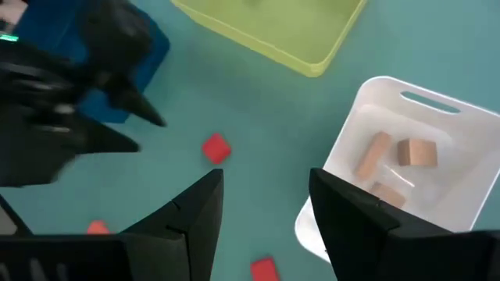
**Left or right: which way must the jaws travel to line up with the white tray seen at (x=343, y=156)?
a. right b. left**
a. right

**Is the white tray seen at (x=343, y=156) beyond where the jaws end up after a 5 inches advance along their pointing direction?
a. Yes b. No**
a. Yes

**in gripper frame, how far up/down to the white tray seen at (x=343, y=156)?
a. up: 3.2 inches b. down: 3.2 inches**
b. down: 3.2 inches

